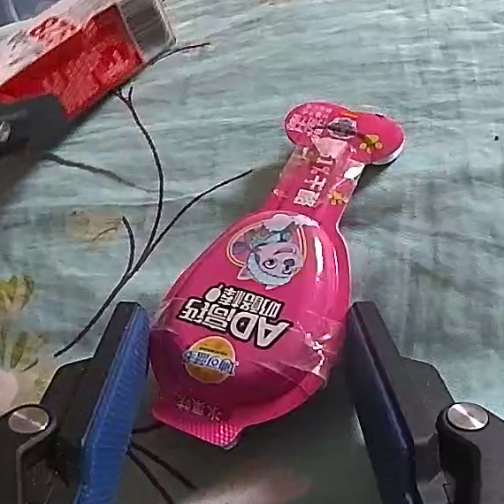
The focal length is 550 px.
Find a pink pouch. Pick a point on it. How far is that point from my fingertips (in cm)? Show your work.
Where the fingertips would meet: at (245, 325), depth ≈ 12.9 cm
Pink pouch: at (261, 320), depth ≈ 11.0 cm
Ahead = object depth - fingertip depth = 11.0 - 12.9 = -1.9 cm
Right of the fingertips ≈ 0.3 cm
Down from the fingertips ≈ -0.6 cm
Straight-line distance = √(ahead² + right² + down²) = √((-1.9)² + 0.3² + (-0.6)²) = 2.0 cm
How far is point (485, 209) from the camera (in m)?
0.132
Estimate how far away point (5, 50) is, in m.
0.223
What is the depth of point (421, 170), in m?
0.147
